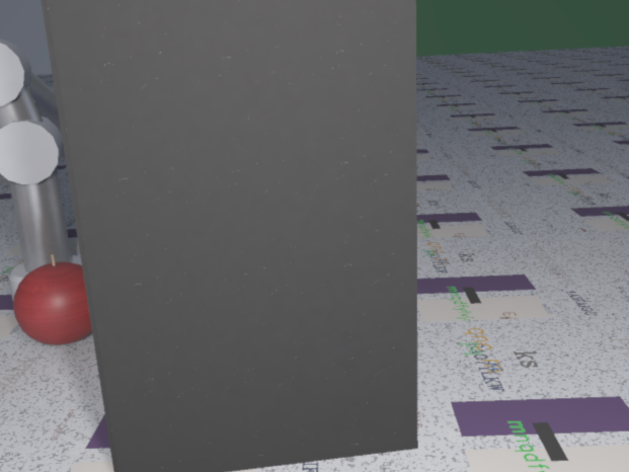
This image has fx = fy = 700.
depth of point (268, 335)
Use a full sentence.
Point (268, 335) appears at a camera distance of 42.1 cm.
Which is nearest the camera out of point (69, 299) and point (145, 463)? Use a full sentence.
Of point (69, 299) and point (145, 463), the lower depth value goes to point (145, 463).
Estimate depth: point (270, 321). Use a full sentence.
Point (270, 321) has a depth from the camera of 41.9 cm.
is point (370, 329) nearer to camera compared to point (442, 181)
yes
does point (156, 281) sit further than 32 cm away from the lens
yes
